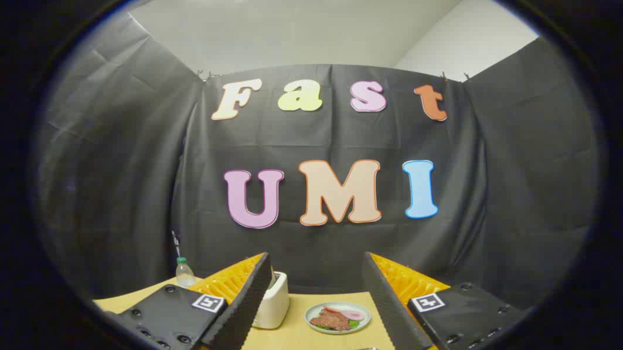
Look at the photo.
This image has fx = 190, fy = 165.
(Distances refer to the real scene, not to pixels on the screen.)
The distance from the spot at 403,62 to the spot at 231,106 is 1941 mm.
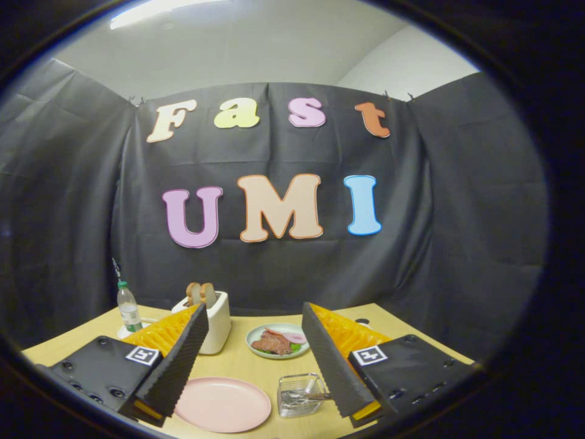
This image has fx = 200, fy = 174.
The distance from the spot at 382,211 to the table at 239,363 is 852 mm.
